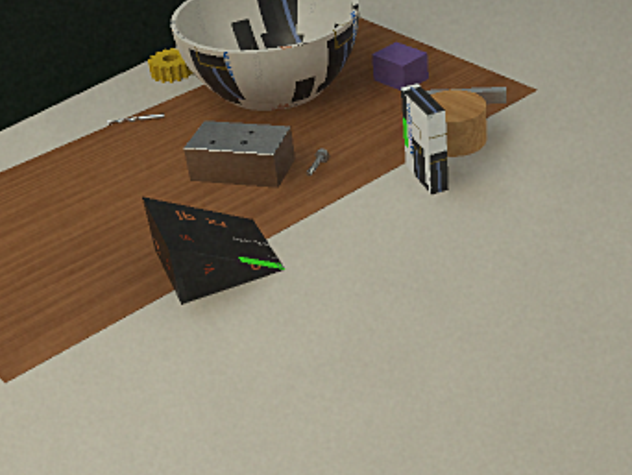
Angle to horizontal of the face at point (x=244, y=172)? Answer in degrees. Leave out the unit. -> 90
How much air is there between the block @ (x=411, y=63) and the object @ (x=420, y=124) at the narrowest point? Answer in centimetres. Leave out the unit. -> 12.6
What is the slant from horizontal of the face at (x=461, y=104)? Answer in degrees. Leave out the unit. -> 0
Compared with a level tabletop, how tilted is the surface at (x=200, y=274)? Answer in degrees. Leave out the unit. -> 90
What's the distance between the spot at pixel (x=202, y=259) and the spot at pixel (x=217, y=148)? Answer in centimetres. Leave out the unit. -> 15.1
